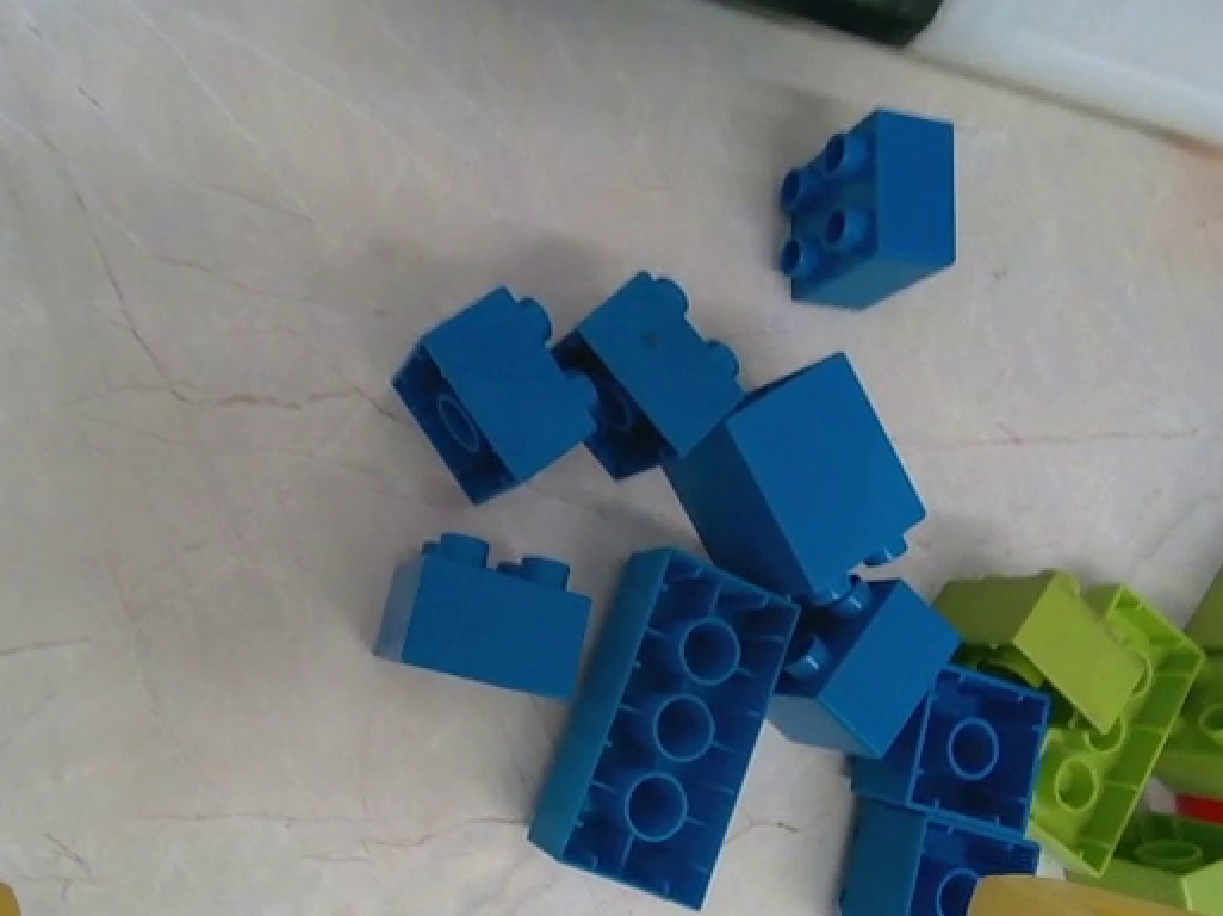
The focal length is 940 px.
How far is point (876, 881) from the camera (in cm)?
20.3
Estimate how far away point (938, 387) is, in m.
0.23
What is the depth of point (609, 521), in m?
0.20
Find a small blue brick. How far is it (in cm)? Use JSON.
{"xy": [914, 864], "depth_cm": 19.3}
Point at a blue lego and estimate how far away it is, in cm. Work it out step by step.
Pixel: (871, 203)
Edges: (867, 118), (867, 306)
Apparent size = 306 − 118 = 188 px
Physical size ≈ 4.0 cm
Depth = focal length × physical size ÷ apparent size = 940 × 4.0 ÷ 188 = 20.0 cm
